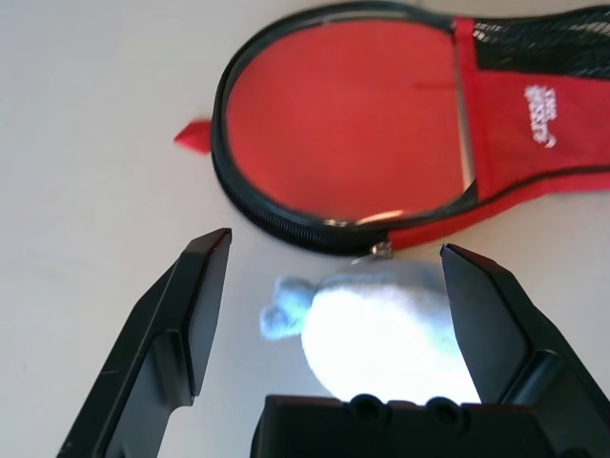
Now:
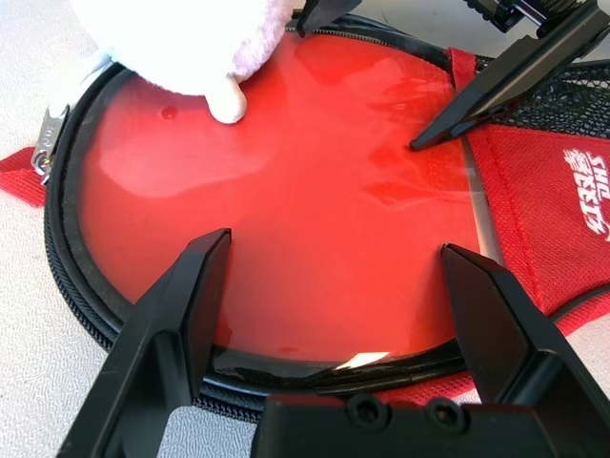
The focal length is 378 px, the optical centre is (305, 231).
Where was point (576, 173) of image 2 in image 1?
[531, 102]
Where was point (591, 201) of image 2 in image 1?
[540, 121]
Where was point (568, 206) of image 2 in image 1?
[522, 125]
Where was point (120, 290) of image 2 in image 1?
[253, 185]
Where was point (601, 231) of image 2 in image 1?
[543, 141]
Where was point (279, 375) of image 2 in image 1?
[338, 223]
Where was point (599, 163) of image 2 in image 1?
[550, 94]
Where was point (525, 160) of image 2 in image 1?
[497, 96]
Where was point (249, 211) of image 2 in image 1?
[318, 141]
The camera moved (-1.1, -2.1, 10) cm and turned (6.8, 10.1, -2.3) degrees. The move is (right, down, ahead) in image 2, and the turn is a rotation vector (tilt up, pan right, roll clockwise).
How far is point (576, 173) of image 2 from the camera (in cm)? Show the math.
Match in image 1: (531, 102)
Lens distortion: small
Without the rotation = (531, 102) rotated by (-6.8, -10.1, 2.3) degrees = (447, 166)
Disparity in x = 447 − 576 = -129 px
Pixels from centre = 447 − 305 = 142 px
Depth = (focal length × move right − pixels from centre × move ahead) ÷ disparity = (378 × (-1.1) − 142 × 10) ÷ (-129) = (-415.8 − 1420) ÷ (-129) = -1835.8 ÷ (-129) = 14.2 cm
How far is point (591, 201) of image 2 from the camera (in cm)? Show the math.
Match in image 1: (540, 121)
Lens distortion: small
Without the rotation = (540, 121) rotated by (-6.8, -10.1, 2.3) degrees = (454, 183)
Disparity in x = 454 − 591 = -137 px
Pixels from centre = 454 − 305 = 149 px
Depth = (focal length × move right − pixels from centre × move ahead) ÷ disparity = (378 × (-1.1) − 149 × 10) ÷ (-137) = (-415.8 − 1490) ÷ (-137) = -1905.8 ÷ (-137) = 13.9 cm
